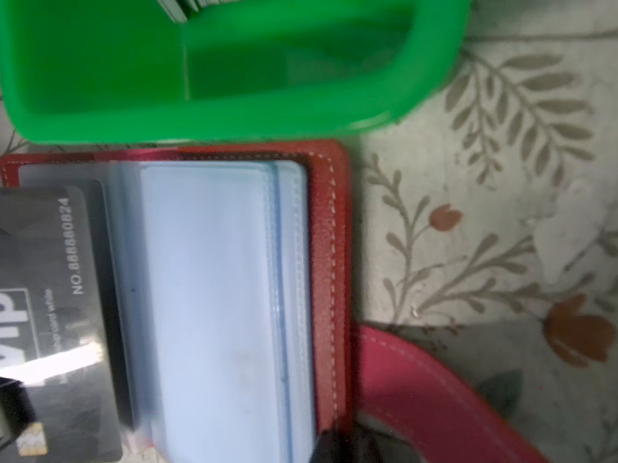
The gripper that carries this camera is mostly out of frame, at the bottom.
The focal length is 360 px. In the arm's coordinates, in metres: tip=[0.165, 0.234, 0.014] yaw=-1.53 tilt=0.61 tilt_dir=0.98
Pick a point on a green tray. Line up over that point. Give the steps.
Green tray: pixel (81, 66)
Spot straight below the gripper: (352, 439)
Offset right in the picture: about -0.052 m
Offset up in the picture: about 0.089 m
Picture right, in the arm's axes = (cos(yaw), sin(yaw)) = (cos(-1.53), sin(-1.53)) = (0.041, -0.999)
Picture up, in the arm's axes = (-sin(yaw), cos(yaw)) = (0.999, 0.041)
Move = offset right * picture right + offset up * picture up = -0.052 * (0.041, -0.999) + 0.089 * (0.999, 0.041) = (0.087, 0.056) m
Target = tip + move = (0.165, 0.234) + (0.087, 0.056) = (0.252, 0.290) m
Length of the move = sqrt(0.087^2 + 0.056^2) = 0.103 m
Lined up before moving (within 0.02 m)? 0.103 >= 0.02, so no
